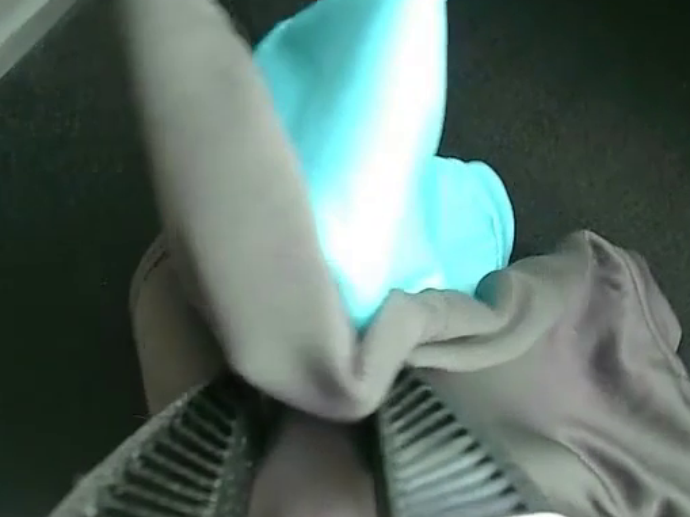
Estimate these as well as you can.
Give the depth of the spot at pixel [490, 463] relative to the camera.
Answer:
Roughly 11.2 centimeters.
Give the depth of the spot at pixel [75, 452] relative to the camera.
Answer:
Roughly 28.8 centimeters.
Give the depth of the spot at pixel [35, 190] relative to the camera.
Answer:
Roughly 32.5 centimeters.
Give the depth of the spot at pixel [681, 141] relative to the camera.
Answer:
Roughly 29.2 centimeters.
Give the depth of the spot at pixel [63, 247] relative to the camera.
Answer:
Roughly 31.5 centimeters.
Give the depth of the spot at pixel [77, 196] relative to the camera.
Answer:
Roughly 32.1 centimeters.
